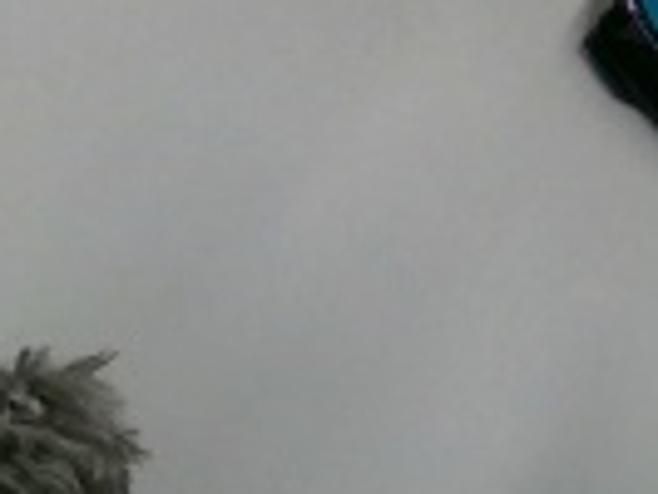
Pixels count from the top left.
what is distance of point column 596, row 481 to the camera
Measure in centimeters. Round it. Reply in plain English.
The range from the camera to point column 596, row 481 is 17 centimeters.

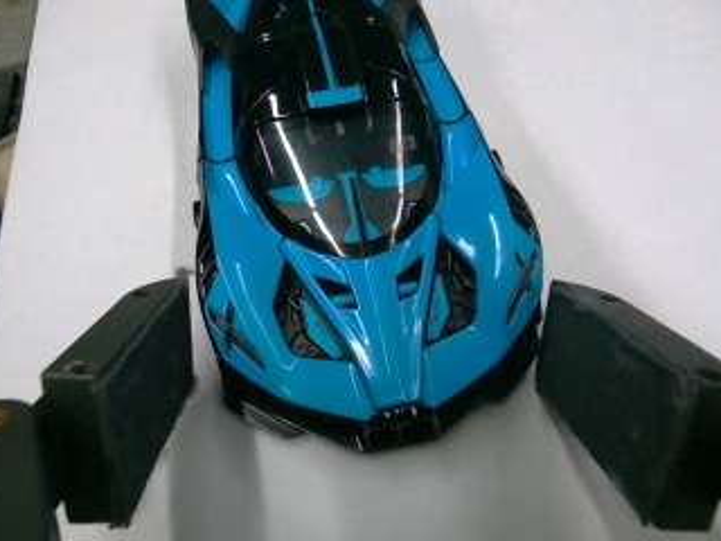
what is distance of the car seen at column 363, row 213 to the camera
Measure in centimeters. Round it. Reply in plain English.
The range from the camera to the car seen at column 363, row 213 is 9 centimeters.

